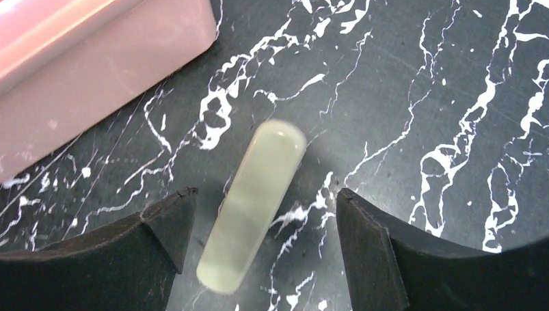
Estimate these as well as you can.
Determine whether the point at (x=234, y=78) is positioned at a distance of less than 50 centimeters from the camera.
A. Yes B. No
A.

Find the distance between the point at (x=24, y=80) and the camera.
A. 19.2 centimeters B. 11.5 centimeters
B.

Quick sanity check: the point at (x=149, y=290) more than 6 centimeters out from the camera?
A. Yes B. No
A.

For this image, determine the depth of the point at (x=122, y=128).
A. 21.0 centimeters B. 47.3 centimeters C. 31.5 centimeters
A.

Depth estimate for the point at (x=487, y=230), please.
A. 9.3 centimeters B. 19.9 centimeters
B.

